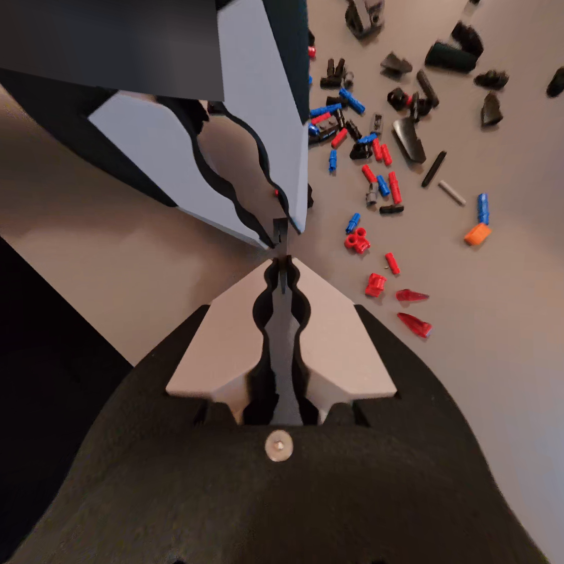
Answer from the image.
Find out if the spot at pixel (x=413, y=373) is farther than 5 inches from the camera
No.

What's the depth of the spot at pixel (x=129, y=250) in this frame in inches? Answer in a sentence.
The spot at pixel (x=129, y=250) sits about 6.6 inches away.

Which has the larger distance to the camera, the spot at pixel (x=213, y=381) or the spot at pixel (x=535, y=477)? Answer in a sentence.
That would be the spot at pixel (x=535, y=477).

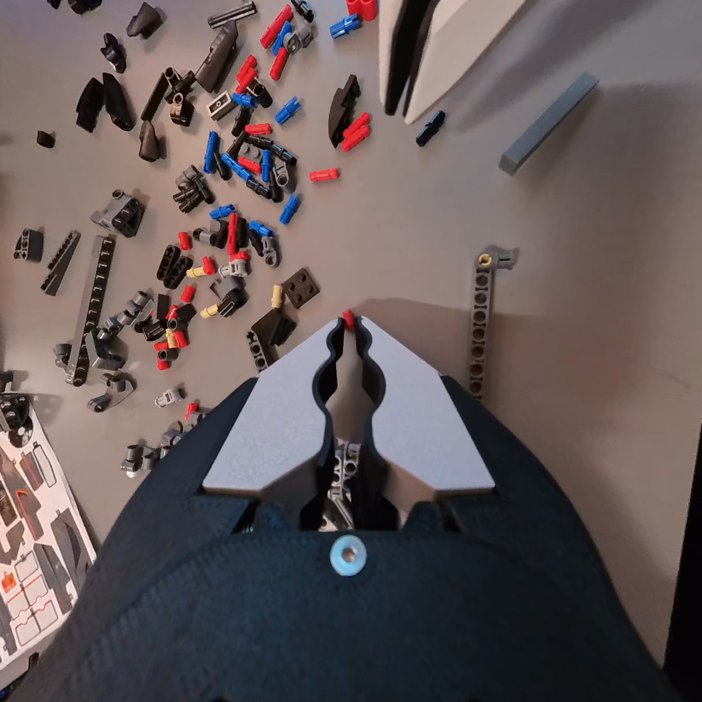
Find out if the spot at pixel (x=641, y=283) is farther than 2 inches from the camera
Yes.

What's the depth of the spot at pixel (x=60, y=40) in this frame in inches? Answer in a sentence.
The spot at pixel (x=60, y=40) sits about 8.5 inches away.

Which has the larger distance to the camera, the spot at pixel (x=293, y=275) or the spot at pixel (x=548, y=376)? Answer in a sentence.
That would be the spot at pixel (x=293, y=275).

